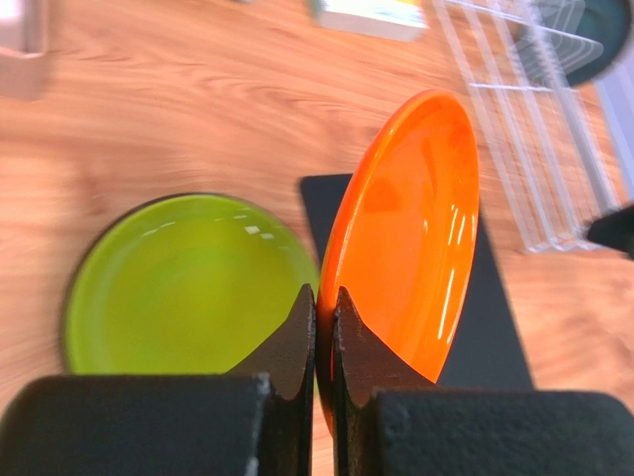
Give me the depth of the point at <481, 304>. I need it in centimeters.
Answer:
41.3 centimeters
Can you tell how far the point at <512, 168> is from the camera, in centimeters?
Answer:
51.3 centimeters
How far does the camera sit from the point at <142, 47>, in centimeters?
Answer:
29.6 centimeters
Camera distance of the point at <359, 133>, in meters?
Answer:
0.387 meters
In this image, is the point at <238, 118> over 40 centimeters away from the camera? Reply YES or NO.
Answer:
NO
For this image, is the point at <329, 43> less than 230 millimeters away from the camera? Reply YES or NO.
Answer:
NO
